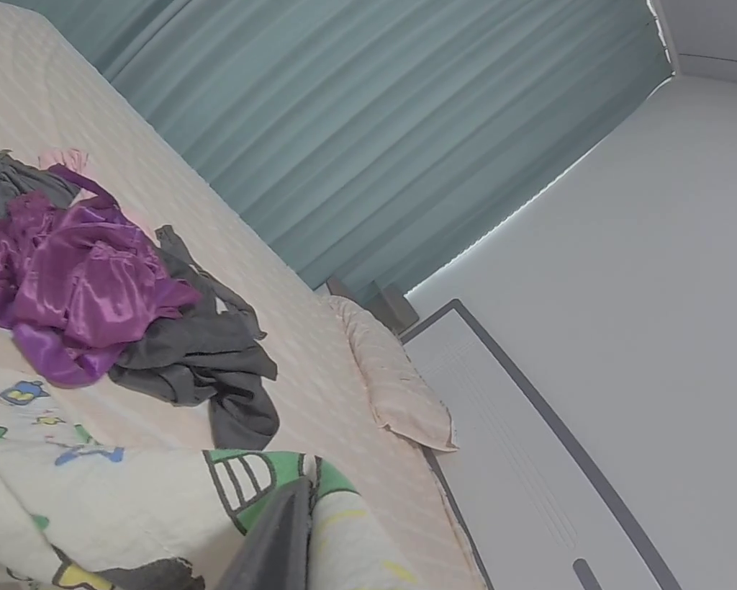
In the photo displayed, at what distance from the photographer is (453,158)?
1.74 metres

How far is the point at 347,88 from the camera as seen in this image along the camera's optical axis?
144.3 centimetres

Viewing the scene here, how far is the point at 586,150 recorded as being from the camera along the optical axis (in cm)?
191.6

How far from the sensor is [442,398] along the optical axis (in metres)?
1.43

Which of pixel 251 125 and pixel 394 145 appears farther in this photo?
pixel 394 145

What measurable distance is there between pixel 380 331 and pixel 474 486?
0.70m

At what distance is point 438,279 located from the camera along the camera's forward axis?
6.443 feet

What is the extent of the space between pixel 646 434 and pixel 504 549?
1.719ft

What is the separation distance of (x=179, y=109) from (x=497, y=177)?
1.53m

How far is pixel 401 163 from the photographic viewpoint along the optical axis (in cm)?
168.1

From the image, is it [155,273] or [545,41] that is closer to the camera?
[155,273]

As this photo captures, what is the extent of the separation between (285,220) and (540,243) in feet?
3.92

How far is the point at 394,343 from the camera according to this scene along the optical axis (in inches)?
63.75

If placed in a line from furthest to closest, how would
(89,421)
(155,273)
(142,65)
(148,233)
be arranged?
(142,65)
(148,233)
(155,273)
(89,421)

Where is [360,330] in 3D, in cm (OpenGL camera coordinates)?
(-3.0, -13.1, -139.3)

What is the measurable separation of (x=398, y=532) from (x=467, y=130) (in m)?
1.65

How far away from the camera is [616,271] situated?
1.35 meters

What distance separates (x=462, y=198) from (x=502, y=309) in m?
0.62

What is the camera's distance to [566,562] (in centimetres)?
82.2

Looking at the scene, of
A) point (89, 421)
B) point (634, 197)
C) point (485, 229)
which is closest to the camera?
point (89, 421)

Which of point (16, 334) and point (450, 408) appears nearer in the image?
point (16, 334)

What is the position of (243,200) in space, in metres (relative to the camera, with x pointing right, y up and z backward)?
(-0.544, 0.420, -1.555)

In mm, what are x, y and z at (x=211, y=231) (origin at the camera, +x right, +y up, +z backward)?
(-410, 169, -919)
